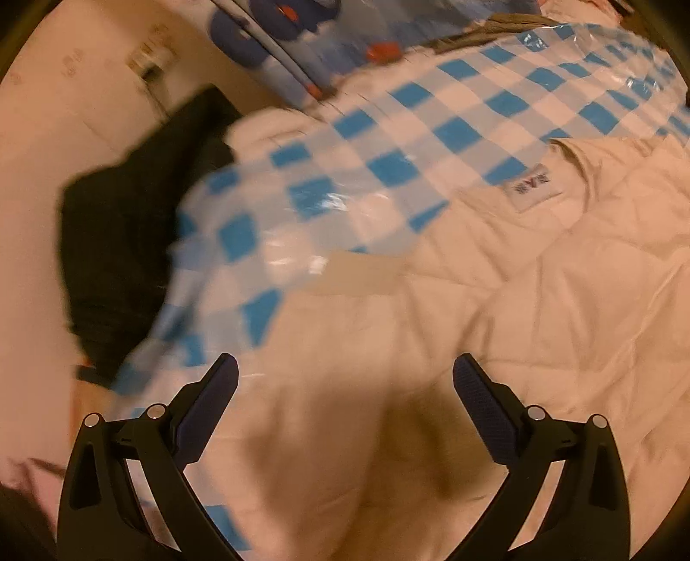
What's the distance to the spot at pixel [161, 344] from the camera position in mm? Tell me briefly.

Somewhere near 262 millimeters.

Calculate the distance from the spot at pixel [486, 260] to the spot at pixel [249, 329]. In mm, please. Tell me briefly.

Somewhere around 233 millimeters.

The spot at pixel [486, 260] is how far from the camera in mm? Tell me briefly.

Depth: 188 millimeters.

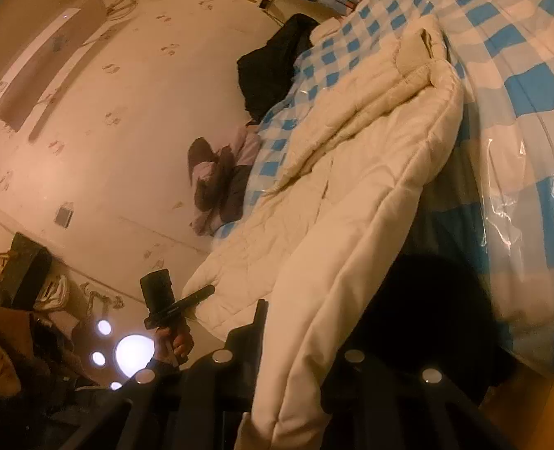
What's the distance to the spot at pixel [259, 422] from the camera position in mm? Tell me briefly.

Somewhere near 75 millimeters.

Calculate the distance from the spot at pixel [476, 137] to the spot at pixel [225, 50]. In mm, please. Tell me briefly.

Somewhere around 1432 millimeters.

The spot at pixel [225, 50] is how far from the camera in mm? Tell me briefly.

Depth: 1156 millimeters.

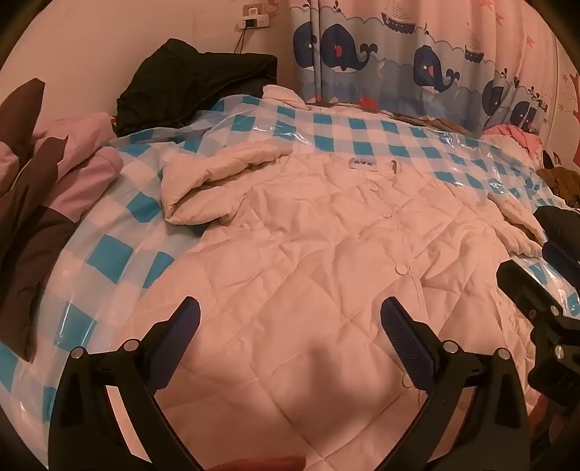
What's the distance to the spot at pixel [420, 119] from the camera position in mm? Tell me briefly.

Somewhere near 691 millimeters.

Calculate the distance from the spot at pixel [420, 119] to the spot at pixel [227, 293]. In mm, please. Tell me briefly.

Somewhere around 923 millimeters.

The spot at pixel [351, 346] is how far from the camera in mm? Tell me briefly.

Depth: 167 millimeters.

